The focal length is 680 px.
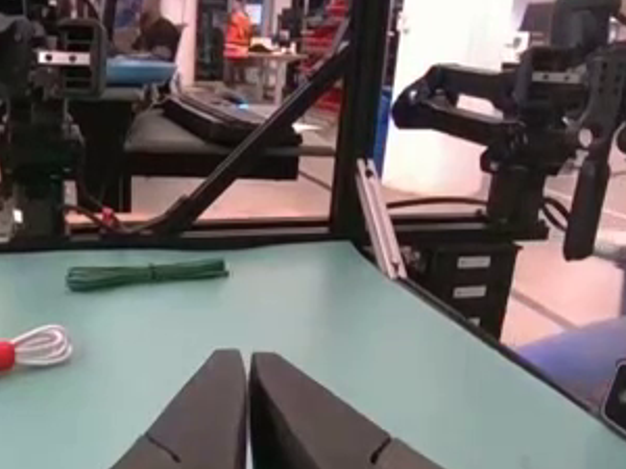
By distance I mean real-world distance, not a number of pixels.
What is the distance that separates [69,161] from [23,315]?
0.659ft

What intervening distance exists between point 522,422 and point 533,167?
0.51m

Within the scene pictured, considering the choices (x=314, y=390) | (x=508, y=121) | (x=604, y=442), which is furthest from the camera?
(x=508, y=121)

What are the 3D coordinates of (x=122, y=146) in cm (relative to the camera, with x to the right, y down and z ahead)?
(-31.8, -14.7, 109.5)

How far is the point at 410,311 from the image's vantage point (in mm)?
678

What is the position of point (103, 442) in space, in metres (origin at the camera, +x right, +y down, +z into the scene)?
(-0.135, 0.135, 0.415)

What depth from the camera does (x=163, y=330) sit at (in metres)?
0.58

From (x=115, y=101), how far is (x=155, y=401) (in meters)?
0.74

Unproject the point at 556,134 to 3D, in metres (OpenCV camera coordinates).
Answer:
(0.300, -0.126, 0.929)

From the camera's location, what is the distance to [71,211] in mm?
775

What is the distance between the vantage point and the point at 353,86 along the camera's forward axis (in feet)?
2.62

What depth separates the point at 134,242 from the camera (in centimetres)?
77.2

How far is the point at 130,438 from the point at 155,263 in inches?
12.94

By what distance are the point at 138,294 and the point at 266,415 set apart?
58.2 centimetres

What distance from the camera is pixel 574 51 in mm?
908

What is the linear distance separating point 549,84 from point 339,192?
0.29m

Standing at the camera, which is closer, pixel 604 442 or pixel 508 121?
pixel 604 442

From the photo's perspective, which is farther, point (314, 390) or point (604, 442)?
point (604, 442)

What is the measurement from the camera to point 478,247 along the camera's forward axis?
940 millimetres

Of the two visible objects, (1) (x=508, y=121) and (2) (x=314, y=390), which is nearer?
(2) (x=314, y=390)

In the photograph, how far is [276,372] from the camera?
95 millimetres

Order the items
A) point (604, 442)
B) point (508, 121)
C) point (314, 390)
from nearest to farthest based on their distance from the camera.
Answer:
point (314, 390)
point (604, 442)
point (508, 121)

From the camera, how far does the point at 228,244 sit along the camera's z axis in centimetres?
81.3
